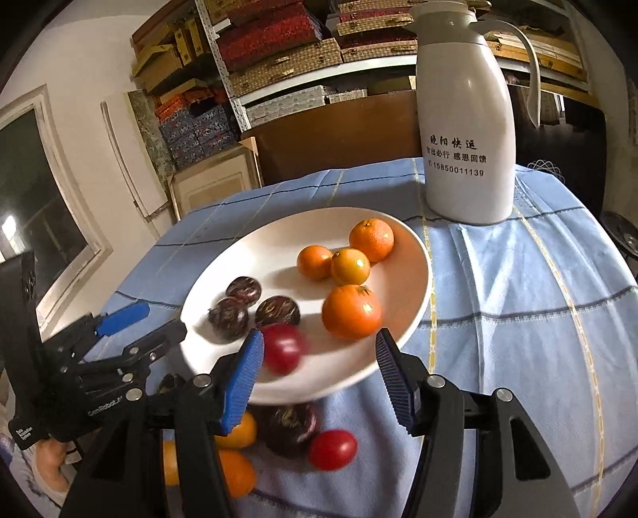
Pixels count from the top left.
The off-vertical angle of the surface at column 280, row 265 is 88°.
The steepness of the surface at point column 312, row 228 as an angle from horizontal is 37°.
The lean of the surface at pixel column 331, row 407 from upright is 90°.
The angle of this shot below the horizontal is 36°.
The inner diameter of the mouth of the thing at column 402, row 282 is 25 centimeters.
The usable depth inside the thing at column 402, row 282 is 3 centimeters.
